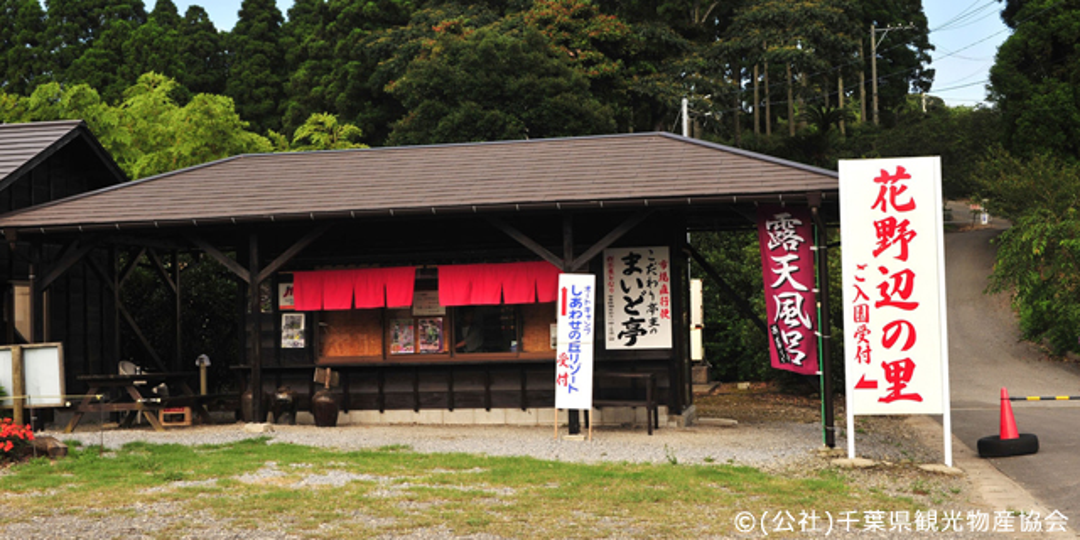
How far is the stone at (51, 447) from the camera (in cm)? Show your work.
Edges: (31, 444), (68, 448)
Actual size ≈ 41.0 cm
Apparent size = sqrt((68 - 31)^2 + (448 - 444)^2) = 37 px
Focal length ≈ 970 px
Depth = focal length * actual size / apparent size = 970 * 41.0 / 37 = 1074.9 cm
